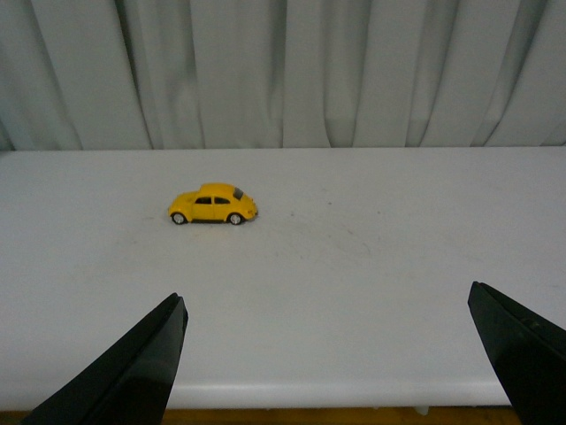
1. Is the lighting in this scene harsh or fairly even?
The lighting is fairly even and soft, with no harsh shadows on the tabletop.
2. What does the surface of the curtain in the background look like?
It is plain grey fabric with vertical folds running down it.
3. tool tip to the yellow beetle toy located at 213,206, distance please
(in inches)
About 14.5 in.
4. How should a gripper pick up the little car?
Close the fingers gently on both sides of its body and lift straight up, since it could roll if pushed.
